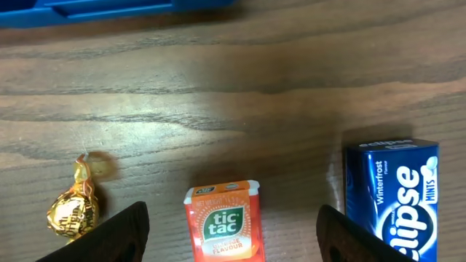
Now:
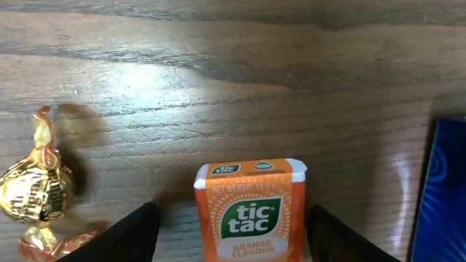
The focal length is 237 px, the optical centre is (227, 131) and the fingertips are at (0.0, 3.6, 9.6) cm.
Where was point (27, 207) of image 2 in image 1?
[70, 224]
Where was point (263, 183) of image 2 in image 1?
[230, 197]
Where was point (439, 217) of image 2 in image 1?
[356, 215]
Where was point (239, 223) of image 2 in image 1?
[216, 227]
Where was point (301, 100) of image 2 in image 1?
[254, 139]
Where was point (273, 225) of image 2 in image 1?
[239, 227]
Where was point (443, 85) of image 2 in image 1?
[347, 124]
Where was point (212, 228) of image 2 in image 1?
[197, 232]
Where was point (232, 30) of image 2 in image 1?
[205, 98]
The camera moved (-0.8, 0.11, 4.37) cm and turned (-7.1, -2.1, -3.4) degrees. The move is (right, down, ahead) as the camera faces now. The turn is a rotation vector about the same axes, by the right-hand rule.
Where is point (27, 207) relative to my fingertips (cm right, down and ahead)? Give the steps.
Same point in image 1: (70, 224)
Lens distortion: small
Without the rotation = (70, 224) rotated by (7.1, 2.1, 3.4) degrees = (84, 181)
Shift in x = 84 - 27 = 57 px
Pixels from centre = 84 - 227 = -143 px
Depth = (focal length * move right - pixels from centre * move ahead) / shift = (237 * (-0.8) - (-143) * 4.37) / 57 = (-189.6 - (-624.91)) / 57 = 435.31 / 57 = 7.6 cm
Right of the camera = (x - centre x) * depth / focal length = (27 - 227) * 7.6 / 237 = -6.4 cm
Down from the camera = (y - centre y) * depth / focal length = (207 - 131) * 7.6 / 237 = 2.4 cm
From the fingertips = (right, down, depth) - fingertips = (-6.4, 2.4, 7.6) - (0.0, 3.6, 9.6) = (-6.4, -1.2, -2.0) cm
Between the fingers? no
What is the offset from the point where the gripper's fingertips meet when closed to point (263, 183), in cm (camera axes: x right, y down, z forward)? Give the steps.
Same point in image 1: (230, 197)
Lens distortion: small
Without the rotation = (230, 197) rotated by (7.1, 2.1, 3.4) degrees = (236, 167)
Shift in x = 236 - 263 = -27 px
Pixels from centre = 236 - 227 = 9 px
Depth = (focal length * move right - pixels from centre * move ahead) / shift = (237 * (-0.8) - 9 * 4.37) / (-27) = (-189.6 - 39.33) / (-27) = -228.93 / (-27) = 8.5 cm
Right of the camera = (x - centre x) * depth / focal length = (263 - 227) * 8.5 / 237 = 1.3 cm
Down from the camera = (y - centre y) * depth / focal length = (183 - 131) * 8.5 / 237 = 1.9 cm
From the fingertips = (right, down, depth) - fingertips = (1.3, 1.9, 8.5) - (0.0, 3.6, 9.6) = (1.3, -1.7, -1.1) cm
Between the fingers? no
